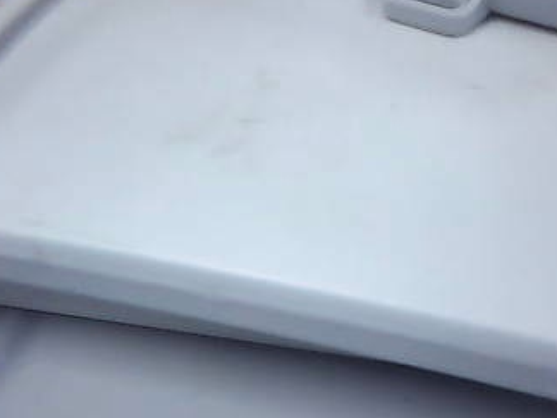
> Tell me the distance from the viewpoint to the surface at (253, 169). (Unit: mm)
I'd say 156 millimeters.
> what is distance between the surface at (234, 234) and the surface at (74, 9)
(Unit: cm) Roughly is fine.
They're about 9 centimeters apart.
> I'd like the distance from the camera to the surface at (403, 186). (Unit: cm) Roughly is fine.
I'd say 15 centimeters.
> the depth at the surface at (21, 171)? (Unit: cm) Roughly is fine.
Estimated at 16 centimeters.
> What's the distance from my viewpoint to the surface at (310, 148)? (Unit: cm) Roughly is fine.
Its depth is about 16 centimeters.
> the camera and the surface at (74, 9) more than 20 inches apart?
Nope
